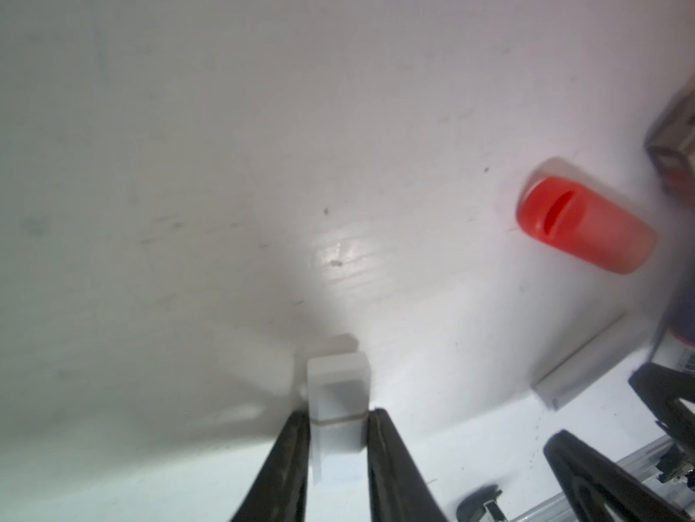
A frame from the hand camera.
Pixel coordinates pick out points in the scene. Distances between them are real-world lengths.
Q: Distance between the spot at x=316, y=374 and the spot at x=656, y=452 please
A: 38.0 cm
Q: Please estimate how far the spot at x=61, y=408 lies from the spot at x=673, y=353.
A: 26.3 cm
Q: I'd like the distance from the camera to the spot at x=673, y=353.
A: 16.4 cm
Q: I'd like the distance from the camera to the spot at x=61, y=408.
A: 6.3 cm
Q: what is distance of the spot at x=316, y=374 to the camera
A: 7.8 cm
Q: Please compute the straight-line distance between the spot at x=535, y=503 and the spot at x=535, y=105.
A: 28.4 cm
